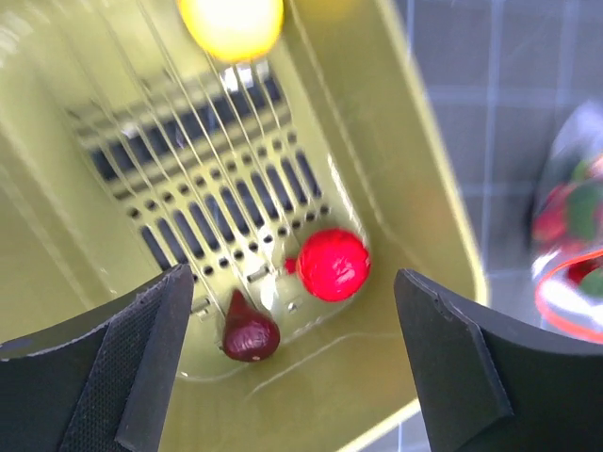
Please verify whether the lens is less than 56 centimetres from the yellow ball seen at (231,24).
yes
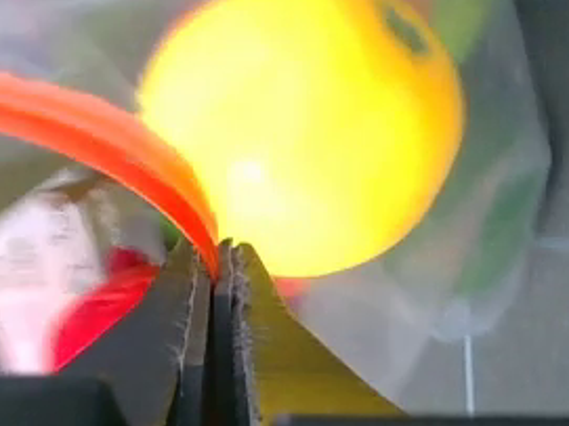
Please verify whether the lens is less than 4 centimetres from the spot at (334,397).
no
